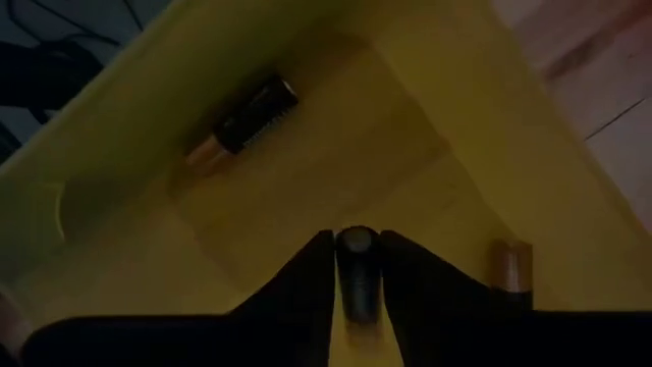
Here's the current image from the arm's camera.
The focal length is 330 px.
tip-to-small dark battery at (357, 268) offset - Left by 0.0 inches / down by 0.1 inches / back by 0.3 inches.
